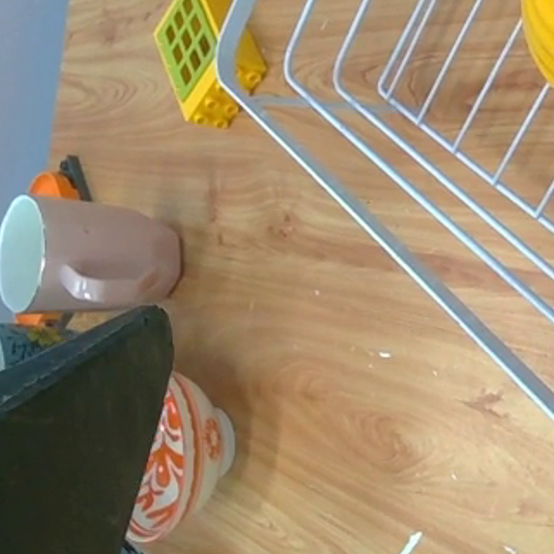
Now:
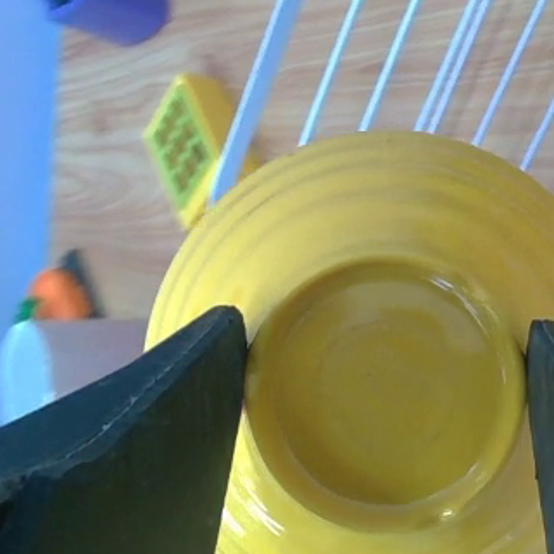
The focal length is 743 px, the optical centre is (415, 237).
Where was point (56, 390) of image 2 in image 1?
[49, 255]
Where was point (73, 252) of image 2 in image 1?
[71, 158]
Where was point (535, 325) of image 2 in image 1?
moved
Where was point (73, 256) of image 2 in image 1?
[70, 161]
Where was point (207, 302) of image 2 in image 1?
moved
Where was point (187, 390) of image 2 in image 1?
on the gripper
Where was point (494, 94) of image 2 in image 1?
out of view
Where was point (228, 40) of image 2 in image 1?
out of view
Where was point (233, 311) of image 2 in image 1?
moved
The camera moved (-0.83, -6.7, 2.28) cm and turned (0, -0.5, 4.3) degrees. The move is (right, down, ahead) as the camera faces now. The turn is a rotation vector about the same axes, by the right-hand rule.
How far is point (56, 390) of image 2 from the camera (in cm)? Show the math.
In image 1: (49, 255)
Lens distortion: small
Corrected for the turn = (49, 255) rotated by (0, 0.5, -4.3) degrees = (59, 282)
Disparity in y = 282 - 390 = -108 px
Pixels from centre = 282 - 237 = 45 px
Depth = (focal length * move down - pixels from centre * move ahead) / disparity = (743 * (-6.7) - 45 * 2.28) / (-108) = (-4978.1 - 102.6) / (-108) = -5080.7 / (-108) = 47.0 cm
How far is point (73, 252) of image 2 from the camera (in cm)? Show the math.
In image 1: (71, 158)
Lens distortion: small
Corrected for the turn = (71, 158) rotated by (0, 0.5, -4.3) degrees = (74, 184)
Disparity in y = 184 - 252 = -68 px
Pixels from centre = 184 - 237 = -53 px
Depth = (focal length * move down - pixels from centre * move ahead) / disparity = (743 * (-6.7) - (-53) * 2.28) / (-68) = (-4978.1 - (-120.84)) / (-68) = -4857.26 / (-68) = 71.4 cm
